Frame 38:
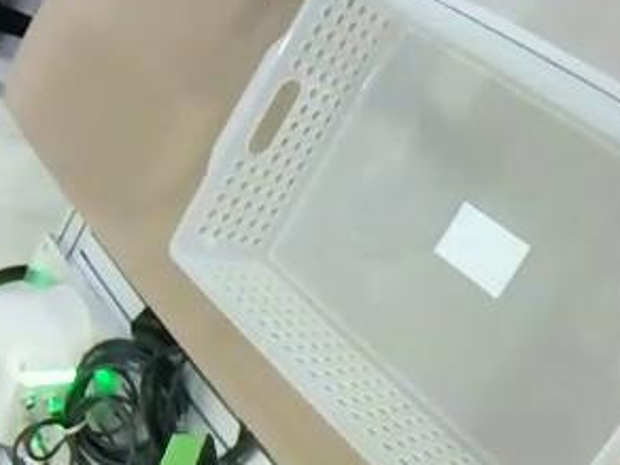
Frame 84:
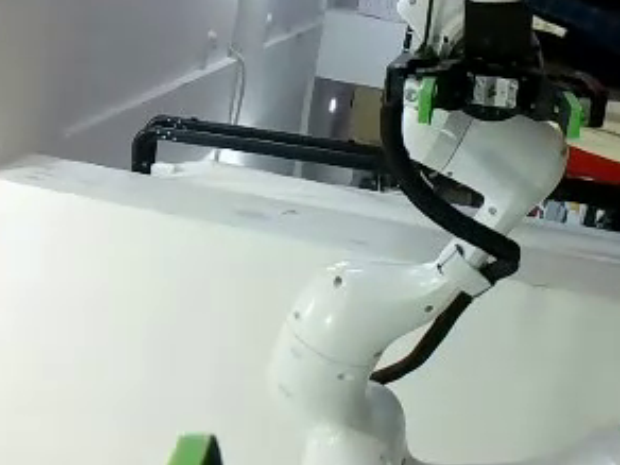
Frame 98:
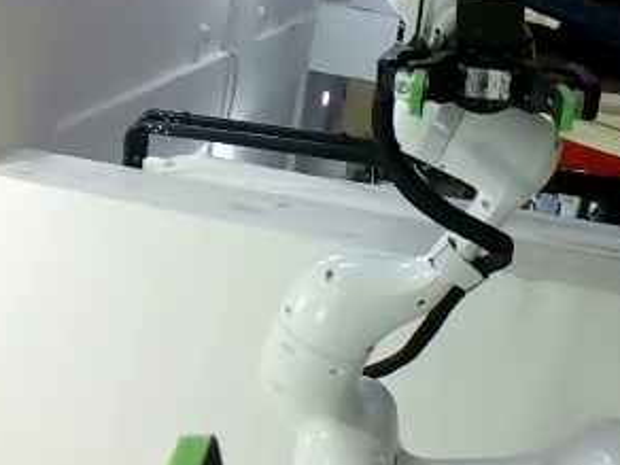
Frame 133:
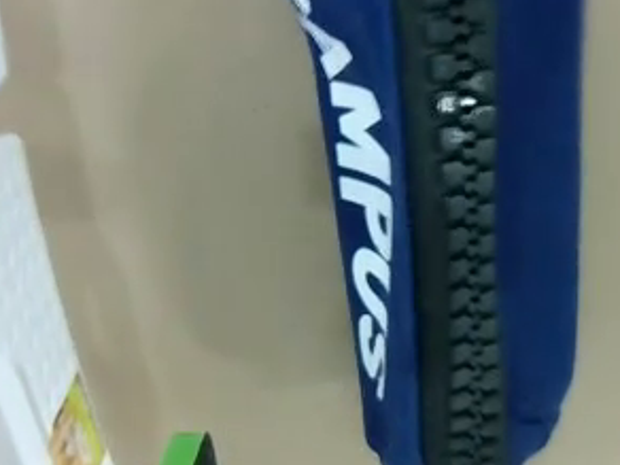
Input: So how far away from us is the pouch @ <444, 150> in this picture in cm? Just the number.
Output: 16.4
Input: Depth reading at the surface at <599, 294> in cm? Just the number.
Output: 28.0
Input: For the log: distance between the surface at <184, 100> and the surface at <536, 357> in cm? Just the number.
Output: 14.9
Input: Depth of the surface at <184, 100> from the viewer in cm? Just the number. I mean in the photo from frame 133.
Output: 26.9
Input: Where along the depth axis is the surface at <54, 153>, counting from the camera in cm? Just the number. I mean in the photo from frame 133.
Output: 28.2
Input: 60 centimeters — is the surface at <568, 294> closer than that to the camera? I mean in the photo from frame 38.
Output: Yes
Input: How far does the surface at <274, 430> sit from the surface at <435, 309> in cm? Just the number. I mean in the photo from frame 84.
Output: 140.5
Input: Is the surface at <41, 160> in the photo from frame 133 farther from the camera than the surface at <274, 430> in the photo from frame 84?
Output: No
